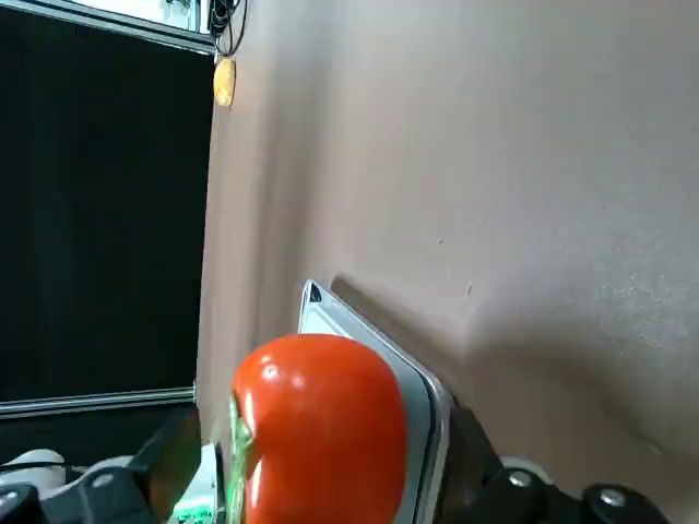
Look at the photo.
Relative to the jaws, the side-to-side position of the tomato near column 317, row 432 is 0.3cm to the left.
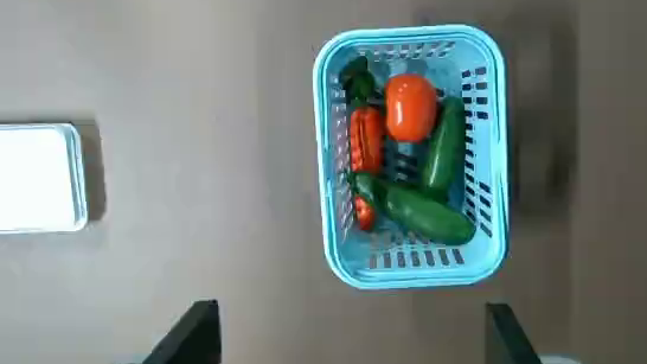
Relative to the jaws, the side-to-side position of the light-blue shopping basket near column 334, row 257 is 4.1cm to the left.
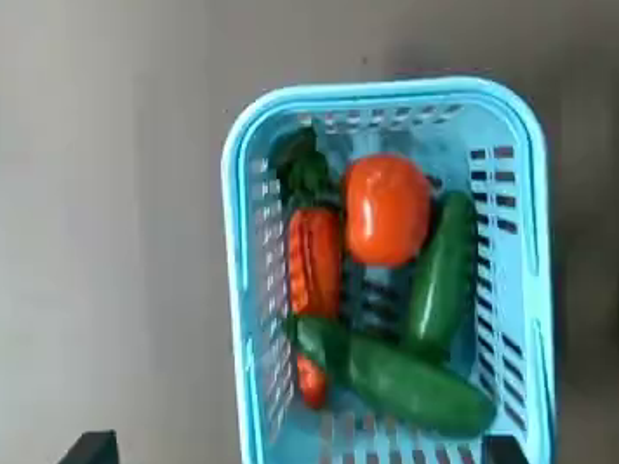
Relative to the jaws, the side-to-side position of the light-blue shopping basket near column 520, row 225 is 12.3cm to the right.
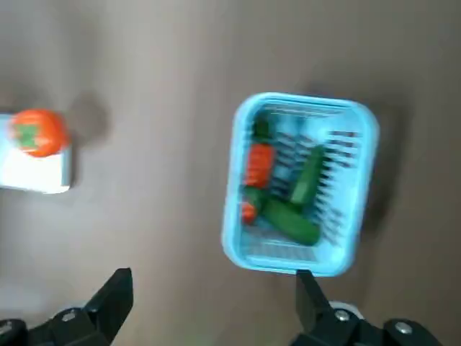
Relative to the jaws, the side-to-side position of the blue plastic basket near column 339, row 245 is 18.2cm to the right.
